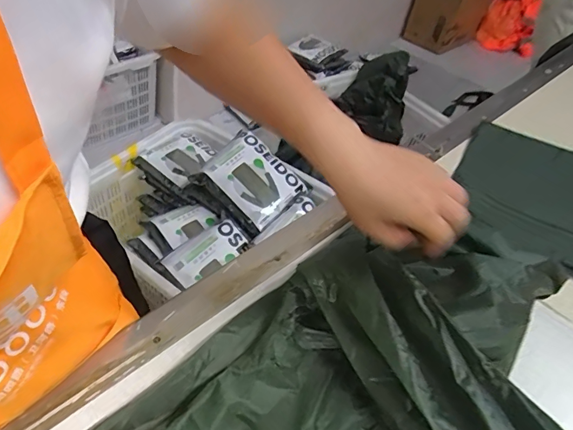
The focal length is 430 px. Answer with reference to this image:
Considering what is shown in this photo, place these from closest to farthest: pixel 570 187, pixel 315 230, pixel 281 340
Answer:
pixel 281 340 < pixel 315 230 < pixel 570 187

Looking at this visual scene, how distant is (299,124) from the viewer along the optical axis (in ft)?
1.261

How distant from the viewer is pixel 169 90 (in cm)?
187.0

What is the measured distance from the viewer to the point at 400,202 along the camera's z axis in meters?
0.366

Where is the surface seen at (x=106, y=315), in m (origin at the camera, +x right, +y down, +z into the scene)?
(-0.179, 0.099, 0.407)

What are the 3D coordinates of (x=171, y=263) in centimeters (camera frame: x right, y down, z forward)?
(-28.1, 11.8, 101.9)

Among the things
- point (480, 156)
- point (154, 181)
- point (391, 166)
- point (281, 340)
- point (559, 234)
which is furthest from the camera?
point (154, 181)

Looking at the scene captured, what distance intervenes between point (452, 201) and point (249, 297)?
0.809ft

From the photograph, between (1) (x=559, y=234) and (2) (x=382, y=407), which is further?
(1) (x=559, y=234)

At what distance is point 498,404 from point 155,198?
45.76 inches

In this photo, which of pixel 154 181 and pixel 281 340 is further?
pixel 154 181

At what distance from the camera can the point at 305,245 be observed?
21.86 inches

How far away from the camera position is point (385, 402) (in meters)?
0.387

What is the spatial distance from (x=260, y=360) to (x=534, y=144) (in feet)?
2.267

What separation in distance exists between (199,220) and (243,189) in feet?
0.492

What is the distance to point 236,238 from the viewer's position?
1.093 metres

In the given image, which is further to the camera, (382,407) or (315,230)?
(315,230)

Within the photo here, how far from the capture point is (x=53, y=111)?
188 millimetres

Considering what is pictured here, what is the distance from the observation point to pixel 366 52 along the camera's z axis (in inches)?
98.95

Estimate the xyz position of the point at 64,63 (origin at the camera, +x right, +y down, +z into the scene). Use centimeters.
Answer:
(-10.3, -7.0, 18.6)

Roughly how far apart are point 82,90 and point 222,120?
1.890 m

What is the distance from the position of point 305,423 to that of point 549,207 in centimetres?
71.0

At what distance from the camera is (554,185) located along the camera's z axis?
862mm
